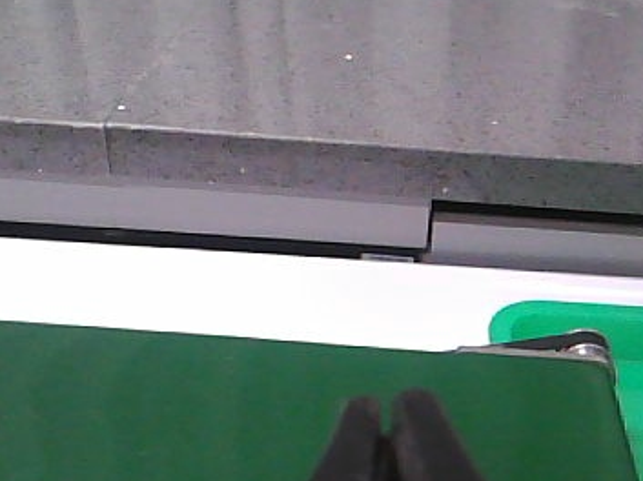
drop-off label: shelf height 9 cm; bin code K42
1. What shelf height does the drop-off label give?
9 cm
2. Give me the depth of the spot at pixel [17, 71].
Maybe 27.0 inches.
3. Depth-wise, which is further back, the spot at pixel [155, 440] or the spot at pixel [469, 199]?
Farther: the spot at pixel [469, 199]
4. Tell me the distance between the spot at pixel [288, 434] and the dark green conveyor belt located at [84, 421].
I'd say 3.5 inches.
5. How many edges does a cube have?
12 edges
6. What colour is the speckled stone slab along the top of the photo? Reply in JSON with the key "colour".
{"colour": "grey"}
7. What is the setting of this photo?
It shows a flat dark green surface on a white one, beside a speckled stone counter or ledge.
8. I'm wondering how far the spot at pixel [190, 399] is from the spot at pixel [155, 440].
Roughly 1.1 inches.
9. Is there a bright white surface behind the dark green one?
Yes, a bright white surface lies just behind the dark green one.
